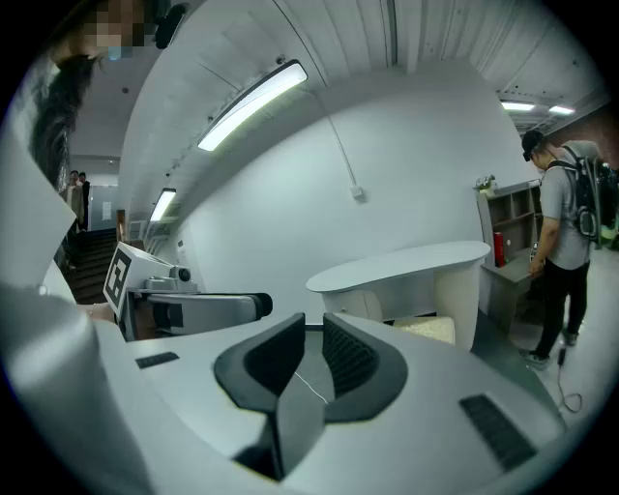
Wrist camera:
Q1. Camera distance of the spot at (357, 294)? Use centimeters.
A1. roughly 81.0 centimeters

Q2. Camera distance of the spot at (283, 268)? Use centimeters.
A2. roughly 158.3 centimeters

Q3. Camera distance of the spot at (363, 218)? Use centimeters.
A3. roughly 118.8 centimeters

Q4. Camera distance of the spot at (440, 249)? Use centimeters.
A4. roughly 75.3 centimeters

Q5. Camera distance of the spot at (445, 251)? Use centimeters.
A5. roughly 69.0 centimeters

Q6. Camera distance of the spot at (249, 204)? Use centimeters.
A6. roughly 169.1 centimeters

